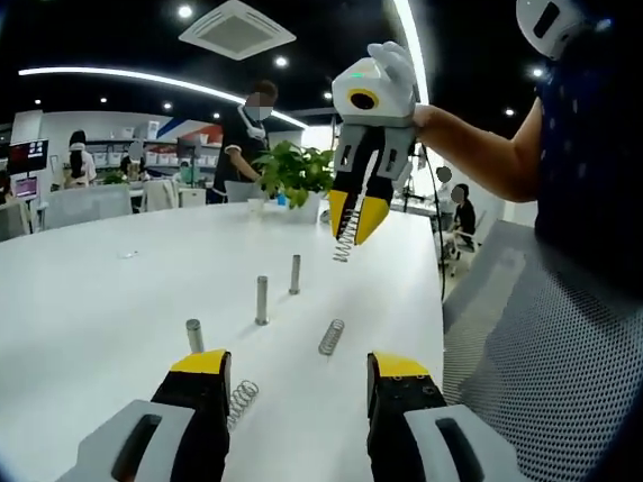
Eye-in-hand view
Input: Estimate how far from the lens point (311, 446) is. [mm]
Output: 117
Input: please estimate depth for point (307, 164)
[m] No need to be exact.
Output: 0.86
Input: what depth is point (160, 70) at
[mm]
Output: 2357
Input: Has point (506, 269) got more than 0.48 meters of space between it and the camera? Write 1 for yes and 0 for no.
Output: 0
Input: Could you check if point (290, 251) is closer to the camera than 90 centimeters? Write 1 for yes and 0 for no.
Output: 1
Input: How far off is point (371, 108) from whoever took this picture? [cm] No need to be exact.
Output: 20
